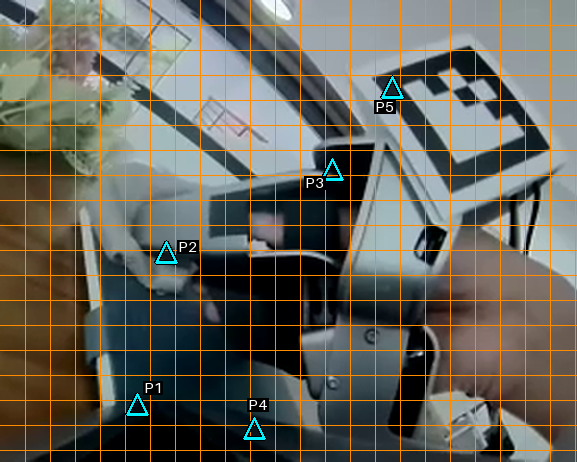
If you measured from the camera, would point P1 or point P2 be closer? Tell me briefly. Point P1.
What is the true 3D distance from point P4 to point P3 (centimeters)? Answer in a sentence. I'd say 9.5 cm.
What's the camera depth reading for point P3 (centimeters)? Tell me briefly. Somewhere near 12.4 cm.
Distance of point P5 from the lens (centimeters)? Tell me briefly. About 11.3 cm.
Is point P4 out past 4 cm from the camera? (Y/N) Y
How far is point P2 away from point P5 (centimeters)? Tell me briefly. Estimated: 11.8 cm.
